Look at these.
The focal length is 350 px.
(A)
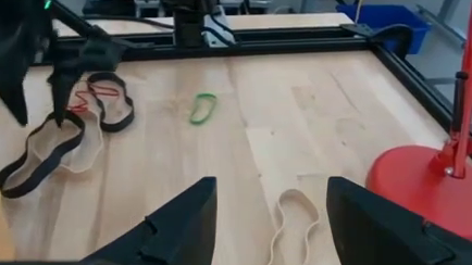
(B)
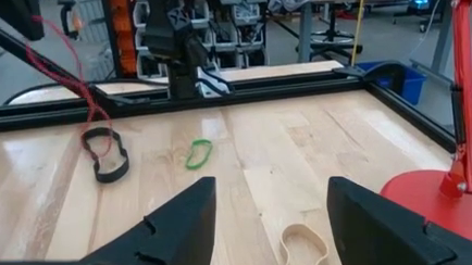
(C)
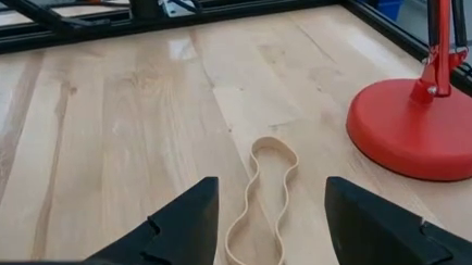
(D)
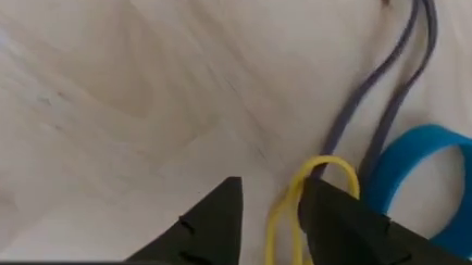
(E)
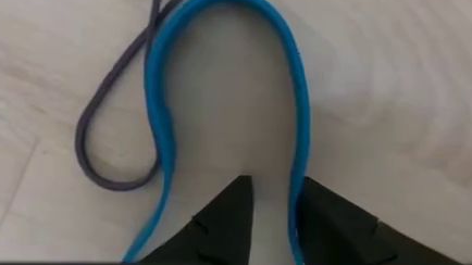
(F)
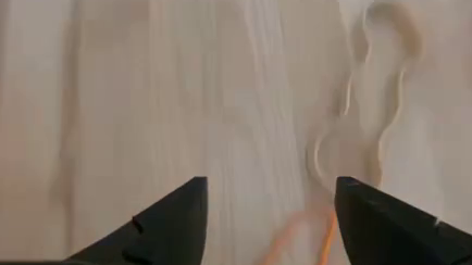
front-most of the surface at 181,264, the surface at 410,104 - the surface at 181,264
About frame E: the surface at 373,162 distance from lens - 3.8in
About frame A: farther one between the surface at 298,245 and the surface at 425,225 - the surface at 298,245
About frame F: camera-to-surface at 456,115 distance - 9.7in
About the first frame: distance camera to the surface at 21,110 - 15.1in
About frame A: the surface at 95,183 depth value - 16.4in
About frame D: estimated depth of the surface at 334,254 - 3.1in
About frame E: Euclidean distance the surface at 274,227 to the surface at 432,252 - 1.8in
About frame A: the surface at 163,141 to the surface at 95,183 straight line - 4.1in
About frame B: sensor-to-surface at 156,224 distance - 2.8in
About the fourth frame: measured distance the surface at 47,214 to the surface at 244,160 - 2.4in
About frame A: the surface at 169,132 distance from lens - 19.4in
